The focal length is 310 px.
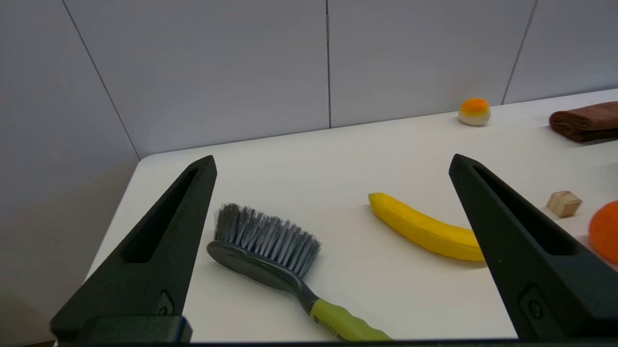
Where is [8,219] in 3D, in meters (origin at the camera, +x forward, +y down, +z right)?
(0.649, 0.087, -0.640)

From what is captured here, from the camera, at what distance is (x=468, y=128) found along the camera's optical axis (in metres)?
0.641

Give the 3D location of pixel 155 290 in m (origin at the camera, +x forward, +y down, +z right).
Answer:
(0.070, 0.026, -0.036)

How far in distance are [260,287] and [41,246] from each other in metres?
0.649

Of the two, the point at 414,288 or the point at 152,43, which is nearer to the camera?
the point at 414,288

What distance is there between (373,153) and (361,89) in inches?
5.60

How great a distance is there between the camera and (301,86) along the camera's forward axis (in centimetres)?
60.9

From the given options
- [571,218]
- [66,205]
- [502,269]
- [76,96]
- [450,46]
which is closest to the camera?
[502,269]

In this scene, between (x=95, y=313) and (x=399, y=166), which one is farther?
(x=399, y=166)

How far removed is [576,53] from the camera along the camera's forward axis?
673mm

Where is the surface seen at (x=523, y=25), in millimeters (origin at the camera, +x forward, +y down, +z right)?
(613, -303, 416)

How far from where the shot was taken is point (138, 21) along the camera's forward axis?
0.492m

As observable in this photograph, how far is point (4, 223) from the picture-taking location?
2.146ft

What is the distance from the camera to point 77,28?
482mm

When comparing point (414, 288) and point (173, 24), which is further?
point (173, 24)

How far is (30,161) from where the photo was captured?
1.930 ft

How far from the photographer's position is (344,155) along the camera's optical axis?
1.933 feet

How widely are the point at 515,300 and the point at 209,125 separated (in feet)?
2.021

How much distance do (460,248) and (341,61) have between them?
0.398 meters

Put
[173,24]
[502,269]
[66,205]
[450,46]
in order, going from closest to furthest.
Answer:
[502,269]
[173,24]
[450,46]
[66,205]

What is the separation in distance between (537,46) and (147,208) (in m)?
0.821

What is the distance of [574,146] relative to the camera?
56.6 centimetres

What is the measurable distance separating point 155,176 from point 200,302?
11.94 inches
